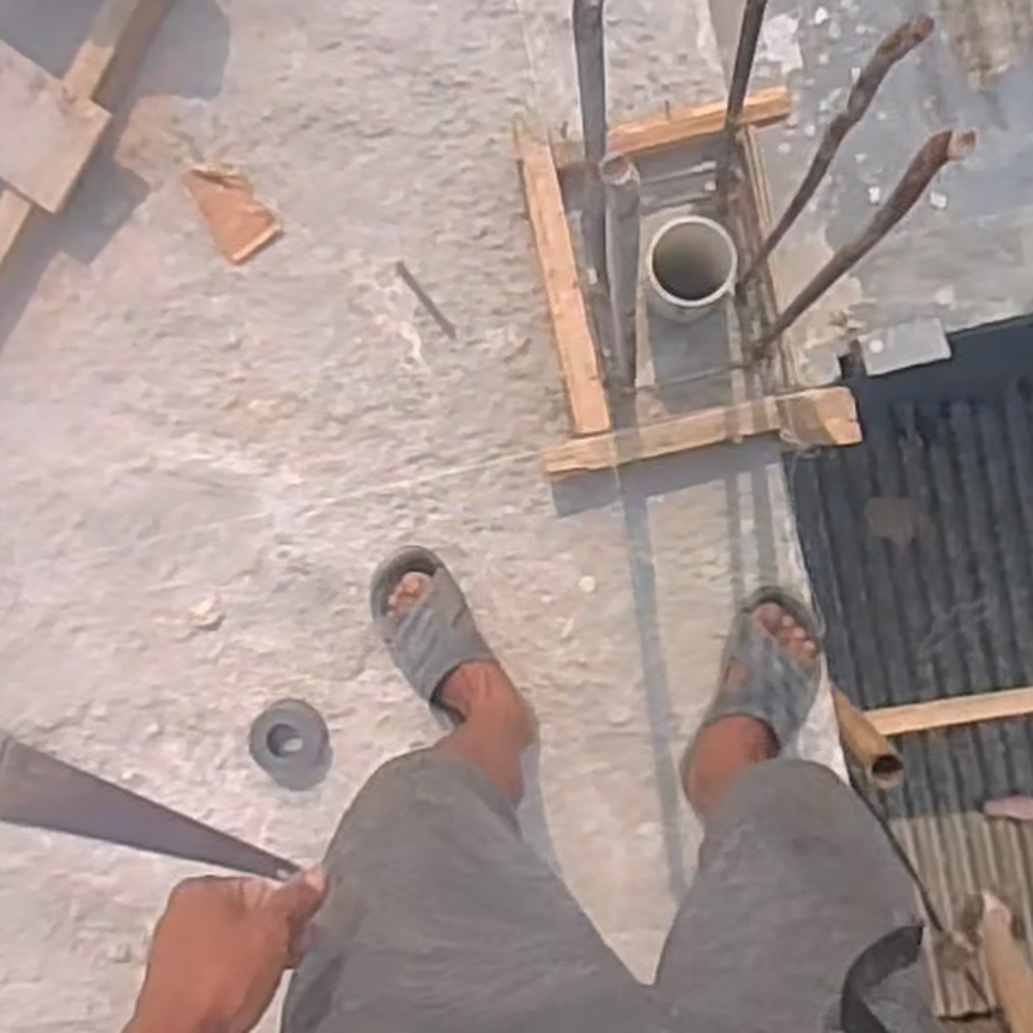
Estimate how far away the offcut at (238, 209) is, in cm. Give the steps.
Edge pixels: (190, 166), (256, 256)
Real size: about 13.5 cm
Size in pixels = sqrt((256 - 190)^2 + (256 - 166)^2) = 112 px
Focal length: about 1170 px
Distance from the camera = focal length * real size / size in pixels = 1170 * 13.5 / 112 = 141.0 cm
